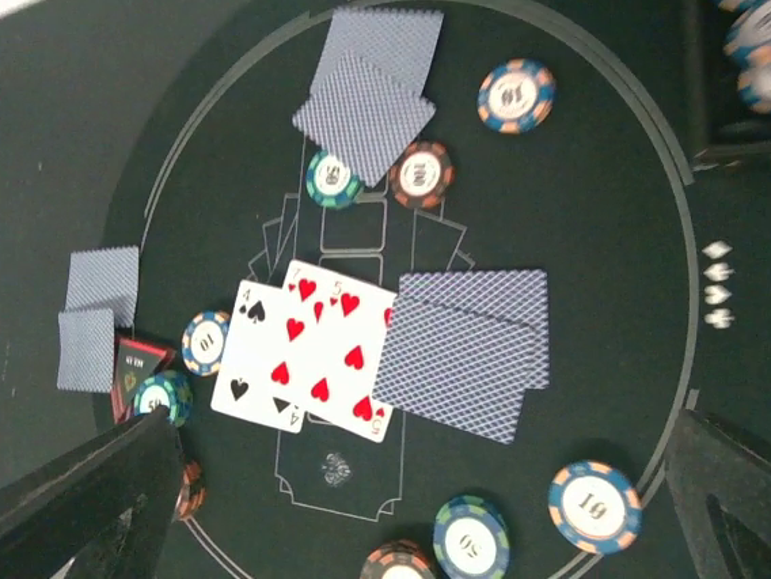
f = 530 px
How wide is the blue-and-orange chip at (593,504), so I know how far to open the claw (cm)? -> Approximately 4.1 centimeters.
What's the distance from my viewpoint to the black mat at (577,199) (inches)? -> Approximately 11.2 inches.
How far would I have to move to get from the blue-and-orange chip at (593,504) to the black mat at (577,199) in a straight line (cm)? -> Approximately 15.1 centimeters.
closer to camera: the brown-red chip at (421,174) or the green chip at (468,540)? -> The green chip.
